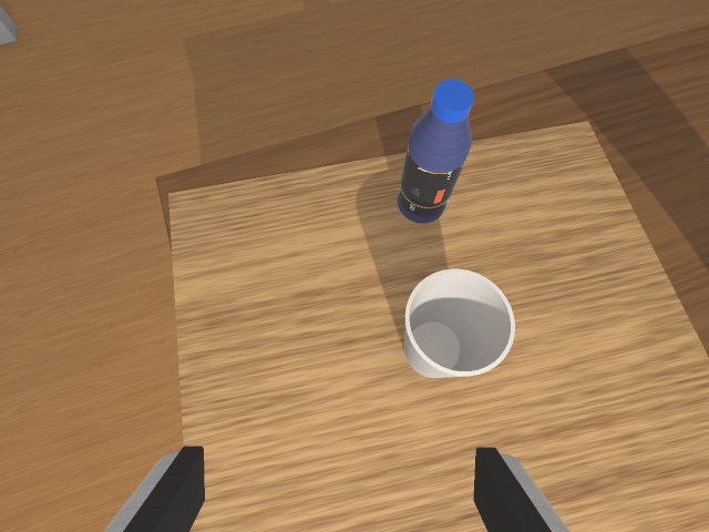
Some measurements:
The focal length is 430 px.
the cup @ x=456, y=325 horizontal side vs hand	Right
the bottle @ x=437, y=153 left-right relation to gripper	Right
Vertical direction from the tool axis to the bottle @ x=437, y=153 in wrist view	Up
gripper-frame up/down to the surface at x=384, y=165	132 mm up
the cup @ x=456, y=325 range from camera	391 mm
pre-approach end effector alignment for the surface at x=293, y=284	50 mm to the left; 9 mm up
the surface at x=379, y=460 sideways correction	31 mm to the right
